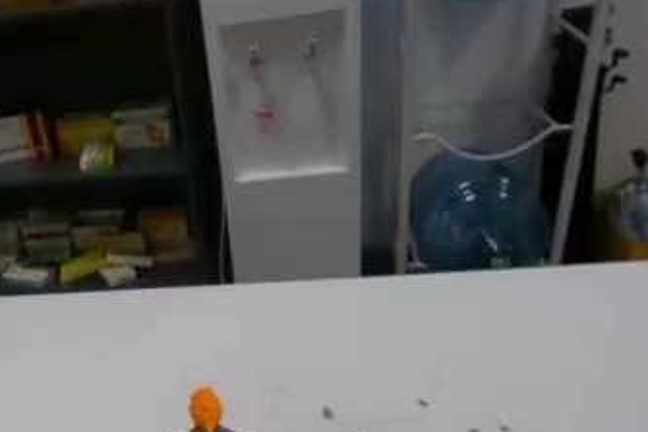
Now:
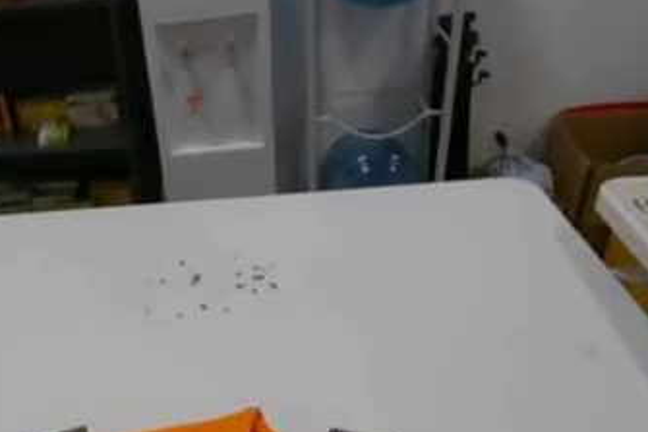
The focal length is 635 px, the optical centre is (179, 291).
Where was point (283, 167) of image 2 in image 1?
[369, 196]
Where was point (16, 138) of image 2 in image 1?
[55, 161]
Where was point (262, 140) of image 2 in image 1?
[346, 164]
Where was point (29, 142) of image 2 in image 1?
[70, 166]
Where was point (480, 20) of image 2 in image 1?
[618, 14]
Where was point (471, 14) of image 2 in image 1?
[611, 6]
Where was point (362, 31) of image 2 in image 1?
[462, 32]
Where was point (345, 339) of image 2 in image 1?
out of view
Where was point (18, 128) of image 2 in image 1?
[57, 150]
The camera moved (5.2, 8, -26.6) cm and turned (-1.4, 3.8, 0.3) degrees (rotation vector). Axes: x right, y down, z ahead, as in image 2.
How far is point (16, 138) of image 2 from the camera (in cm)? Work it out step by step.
Same point in image 1: (55, 161)
Lens distortion: small
With the camera's turn undone = (55, 161) rotated by (1.4, -3.8, -0.3) degrees = (9, 143)
Shift in x = 9 - 16 = -7 px, too small to triangulate
Estimated depth ~ 186.8 cm
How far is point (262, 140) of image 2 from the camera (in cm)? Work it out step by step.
Same point in image 1: (346, 164)
Lens distortion: small
With the camera's turn undone = (346, 164) rotated by (1.4, -3.8, -0.3) degrees = (302, 149)
Shift in x = 302 - 262 = 40 px
Pixels from centre = 302 - 179 = 123 px
Depth = (focal length * move right - pixels from centre * move ahead) / shift = (635 * 5.2 - 123 * (-26.6)) / 40 = (3302 - (-3271.8)) / 40 = 6573.8 / 40 = 164.3 cm
